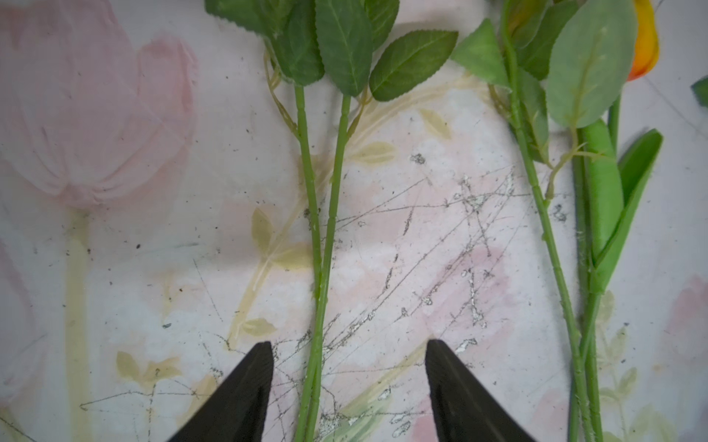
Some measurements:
Up or down in my own frame, to aim at the pink tulip near 97,105?
Options: up | down
Answer:
up
Teleop question: on the wrist feed, do I drive up or down to aim at the orange tulip near 640,63?
Options: down | up
Answer:
up
Across and up/down, how far is the pink rose stem near 77,235 from where the TCP is pointing?
Options: left by 15.6 centimeters / up by 1.4 centimeters | right by 15.6 centimeters / up by 1.4 centimeters
Answer:
left by 15.6 centimeters / up by 1.4 centimeters
find the forward offset of the pink tulip near 97,105 from the fingertips along the approach axis
Options: 25.8 centimeters | 44.9 centimeters | 8.6 centimeters | 14.9 centimeters
Answer:
8.6 centimeters
